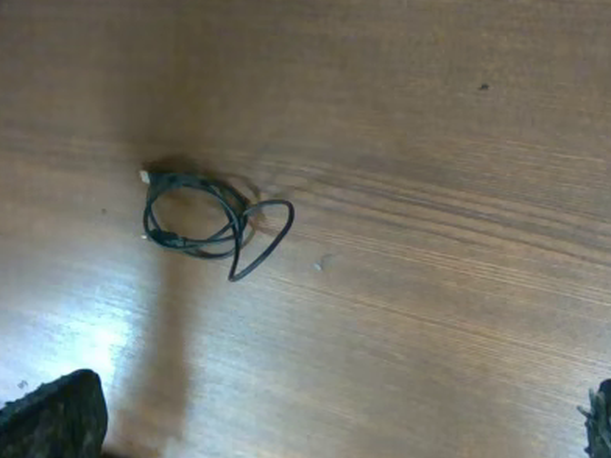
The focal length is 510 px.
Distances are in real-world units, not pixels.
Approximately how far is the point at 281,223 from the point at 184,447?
0.849 feet

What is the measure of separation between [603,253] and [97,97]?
460 millimetres

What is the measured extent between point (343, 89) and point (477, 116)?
0.105 meters

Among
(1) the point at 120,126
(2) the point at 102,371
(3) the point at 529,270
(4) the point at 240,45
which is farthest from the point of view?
(2) the point at 102,371

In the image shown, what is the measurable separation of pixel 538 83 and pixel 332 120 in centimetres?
15.3

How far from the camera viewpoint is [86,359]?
56.3cm

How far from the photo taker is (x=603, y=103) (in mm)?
310

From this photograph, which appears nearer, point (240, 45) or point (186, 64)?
point (240, 45)

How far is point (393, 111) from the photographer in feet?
1.227

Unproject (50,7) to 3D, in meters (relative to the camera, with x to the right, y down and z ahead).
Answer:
(-0.248, -0.218, 0.512)

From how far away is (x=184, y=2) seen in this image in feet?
1.451

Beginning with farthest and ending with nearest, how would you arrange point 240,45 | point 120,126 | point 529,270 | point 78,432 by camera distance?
1. point 120,126
2. point 240,45
3. point 529,270
4. point 78,432

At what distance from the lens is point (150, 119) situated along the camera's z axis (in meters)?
0.477

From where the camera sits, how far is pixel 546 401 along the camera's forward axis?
1.164ft

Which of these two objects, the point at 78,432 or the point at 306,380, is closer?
the point at 78,432

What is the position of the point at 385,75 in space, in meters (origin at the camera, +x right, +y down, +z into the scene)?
(0.061, -0.115, 0.372)

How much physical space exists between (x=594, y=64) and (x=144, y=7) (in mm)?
376

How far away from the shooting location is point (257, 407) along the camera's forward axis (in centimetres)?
47.2

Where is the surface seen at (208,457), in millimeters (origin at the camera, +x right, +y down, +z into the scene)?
(-93, 222, 508)

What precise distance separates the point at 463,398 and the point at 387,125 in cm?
21.7

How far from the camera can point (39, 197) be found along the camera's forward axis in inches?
21.94

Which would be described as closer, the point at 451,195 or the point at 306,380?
the point at 451,195

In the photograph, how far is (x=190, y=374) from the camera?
19.75 inches
